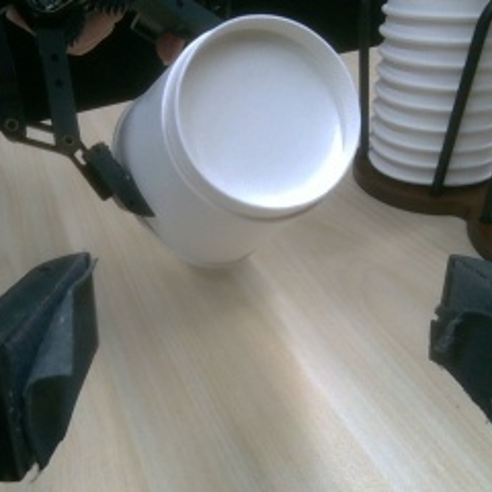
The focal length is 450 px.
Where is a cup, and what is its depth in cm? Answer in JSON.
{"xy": [253, 113], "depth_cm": 13.2}
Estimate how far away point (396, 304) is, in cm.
22.7
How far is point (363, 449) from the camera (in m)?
0.17
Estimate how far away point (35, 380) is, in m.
0.07
